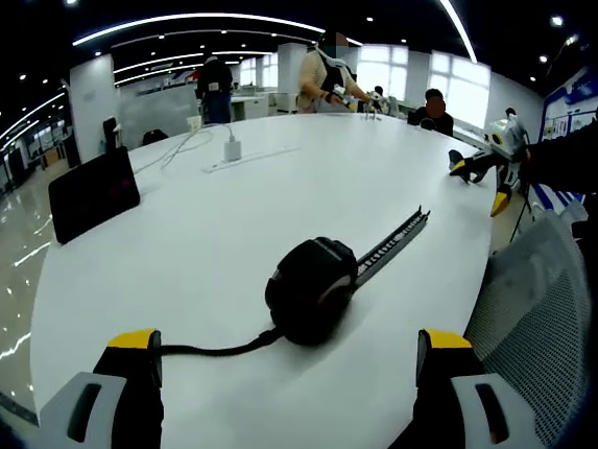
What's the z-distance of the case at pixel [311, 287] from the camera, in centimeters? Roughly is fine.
15 cm.
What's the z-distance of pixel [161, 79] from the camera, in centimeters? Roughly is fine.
433 cm.
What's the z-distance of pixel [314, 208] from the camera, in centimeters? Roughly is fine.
39 cm.
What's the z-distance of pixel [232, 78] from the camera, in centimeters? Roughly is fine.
247 cm.
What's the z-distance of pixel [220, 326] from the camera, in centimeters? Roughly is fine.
20 cm.
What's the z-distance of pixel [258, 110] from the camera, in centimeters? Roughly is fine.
348 cm.
